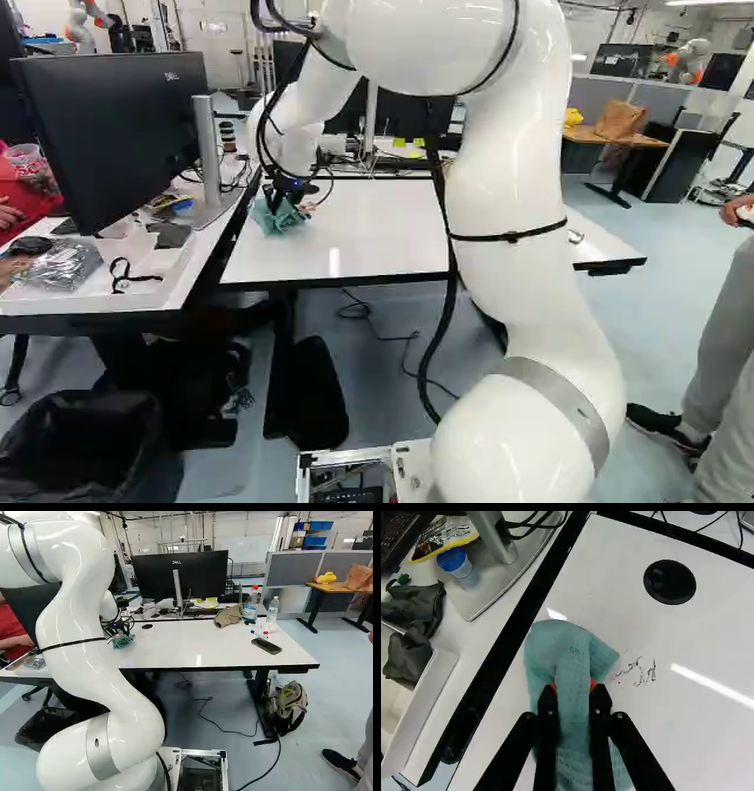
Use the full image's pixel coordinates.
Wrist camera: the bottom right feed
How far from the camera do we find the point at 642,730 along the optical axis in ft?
0.632

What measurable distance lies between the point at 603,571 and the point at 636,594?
0.070 meters

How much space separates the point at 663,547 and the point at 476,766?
469mm

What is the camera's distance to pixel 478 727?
0.656ft

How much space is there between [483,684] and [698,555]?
46.8 centimetres

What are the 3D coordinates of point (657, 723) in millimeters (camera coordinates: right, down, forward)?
(119, 95, 193)

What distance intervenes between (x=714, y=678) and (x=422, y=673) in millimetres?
467

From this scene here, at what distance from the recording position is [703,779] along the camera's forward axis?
177 millimetres

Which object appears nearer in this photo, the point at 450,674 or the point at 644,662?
the point at 644,662

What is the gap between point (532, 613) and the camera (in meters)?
0.289

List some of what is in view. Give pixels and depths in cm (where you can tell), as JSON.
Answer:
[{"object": "black round cap", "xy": [669, 581], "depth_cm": 23.5}, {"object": "green towel", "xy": [570, 654]}]

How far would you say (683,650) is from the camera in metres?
0.212

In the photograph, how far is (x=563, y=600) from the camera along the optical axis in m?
0.237

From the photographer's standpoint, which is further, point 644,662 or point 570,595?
point 570,595

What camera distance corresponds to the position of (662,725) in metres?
0.193

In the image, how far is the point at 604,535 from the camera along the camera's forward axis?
260 millimetres

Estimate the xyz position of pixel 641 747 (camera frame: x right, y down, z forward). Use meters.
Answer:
(0.048, 0.064, 0.096)
